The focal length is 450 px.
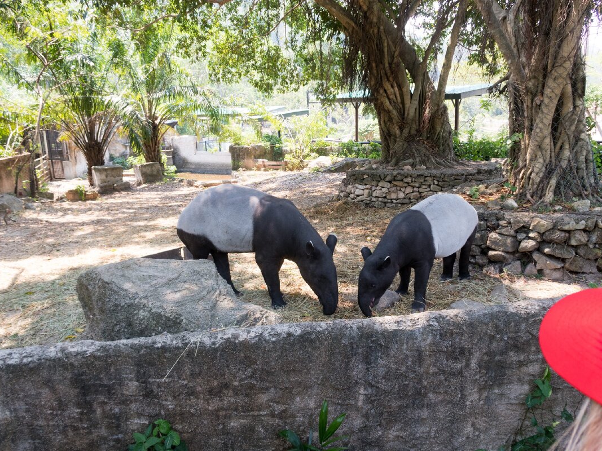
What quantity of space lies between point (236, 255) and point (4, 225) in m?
6.04

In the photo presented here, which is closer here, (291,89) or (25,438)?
(25,438)

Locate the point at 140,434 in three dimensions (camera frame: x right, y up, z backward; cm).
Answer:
(-81, -105, -228)

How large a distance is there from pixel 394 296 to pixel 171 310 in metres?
2.53

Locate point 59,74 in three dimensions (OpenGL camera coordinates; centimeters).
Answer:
(-694, 434, -1304)

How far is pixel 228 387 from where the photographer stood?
2.36 meters

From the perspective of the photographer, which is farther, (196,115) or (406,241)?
(196,115)

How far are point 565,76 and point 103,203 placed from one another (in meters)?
11.5

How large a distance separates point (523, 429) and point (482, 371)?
45 cm

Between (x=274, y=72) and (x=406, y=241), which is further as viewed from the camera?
(x=274, y=72)

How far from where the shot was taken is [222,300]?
11.5ft

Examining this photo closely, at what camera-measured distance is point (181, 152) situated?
1034 inches

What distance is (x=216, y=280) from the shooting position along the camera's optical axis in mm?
3850

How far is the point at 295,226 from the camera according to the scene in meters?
4.51

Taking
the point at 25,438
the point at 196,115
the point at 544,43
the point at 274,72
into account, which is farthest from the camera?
the point at 196,115

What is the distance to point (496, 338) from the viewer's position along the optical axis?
8.14 ft

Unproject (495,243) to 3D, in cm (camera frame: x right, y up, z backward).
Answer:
(249, -23, -574)

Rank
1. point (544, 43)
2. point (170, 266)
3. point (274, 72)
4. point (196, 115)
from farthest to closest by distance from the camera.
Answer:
1. point (196, 115)
2. point (274, 72)
3. point (544, 43)
4. point (170, 266)

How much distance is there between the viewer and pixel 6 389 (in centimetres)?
223

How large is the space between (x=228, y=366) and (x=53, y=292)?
13.0 feet

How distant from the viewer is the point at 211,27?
36.1 ft

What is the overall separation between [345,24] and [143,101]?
10.6 m

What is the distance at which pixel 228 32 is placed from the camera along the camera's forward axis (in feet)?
38.6
